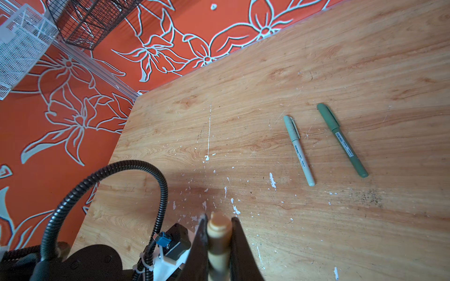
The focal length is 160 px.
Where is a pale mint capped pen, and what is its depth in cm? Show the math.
Position in the image: (300, 150)
Edge pixels: (287, 115), (313, 186)
Size in the image = √((313 − 287)² + (186 − 115)²) = 76 px
Physical size ≈ 13.5 cm
Depth = focal length × physical size / size in the image = 160 × 13.5 / 76 = 28.4 cm
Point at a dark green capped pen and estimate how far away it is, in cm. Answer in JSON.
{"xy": [342, 140], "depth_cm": 25.8}
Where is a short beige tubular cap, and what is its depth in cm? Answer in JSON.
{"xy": [219, 234], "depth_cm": 7.4}
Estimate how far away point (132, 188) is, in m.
0.54
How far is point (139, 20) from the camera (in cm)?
54.7
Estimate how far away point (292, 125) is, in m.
0.31
